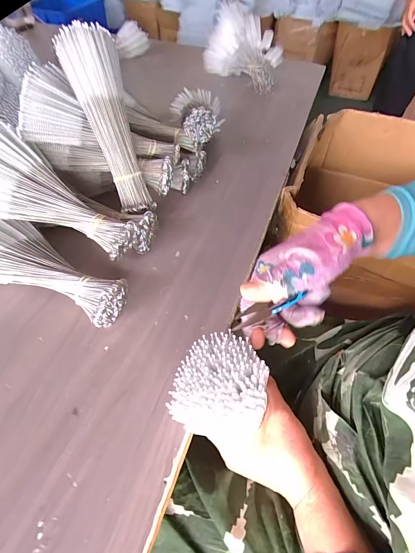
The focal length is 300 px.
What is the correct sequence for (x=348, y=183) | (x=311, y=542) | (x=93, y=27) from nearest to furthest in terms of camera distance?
(x=311, y=542), (x=93, y=27), (x=348, y=183)

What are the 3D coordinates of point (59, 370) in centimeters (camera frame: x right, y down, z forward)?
(-15.1, 9.6, 30.8)

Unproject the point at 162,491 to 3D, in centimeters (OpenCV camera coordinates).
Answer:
(-3.6, 17.4, 24.4)

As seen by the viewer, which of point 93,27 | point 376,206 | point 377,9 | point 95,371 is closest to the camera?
point 376,206

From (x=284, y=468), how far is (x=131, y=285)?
0.251 meters

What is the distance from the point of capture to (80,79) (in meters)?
0.360

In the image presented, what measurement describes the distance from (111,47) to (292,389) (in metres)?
0.473

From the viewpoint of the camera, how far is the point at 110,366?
310 mm

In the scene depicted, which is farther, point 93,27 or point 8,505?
point 93,27

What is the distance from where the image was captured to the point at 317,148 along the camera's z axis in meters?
0.680

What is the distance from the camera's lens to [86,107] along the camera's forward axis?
37.3 cm

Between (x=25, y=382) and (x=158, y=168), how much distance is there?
30.6 centimetres

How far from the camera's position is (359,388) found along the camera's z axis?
0.933 feet

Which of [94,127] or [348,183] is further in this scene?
[348,183]

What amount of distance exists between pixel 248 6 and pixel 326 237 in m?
2.782

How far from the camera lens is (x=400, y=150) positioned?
2.068 feet

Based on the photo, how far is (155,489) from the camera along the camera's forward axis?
24.5cm

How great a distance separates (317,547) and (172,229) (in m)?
0.374

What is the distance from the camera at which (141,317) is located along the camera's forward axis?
0.347 m

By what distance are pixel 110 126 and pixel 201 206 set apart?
171 mm

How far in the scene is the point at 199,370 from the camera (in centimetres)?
26.5

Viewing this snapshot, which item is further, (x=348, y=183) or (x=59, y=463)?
(x=348, y=183)

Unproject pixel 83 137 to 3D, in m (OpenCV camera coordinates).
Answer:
(-0.163, -0.183, 0.397)
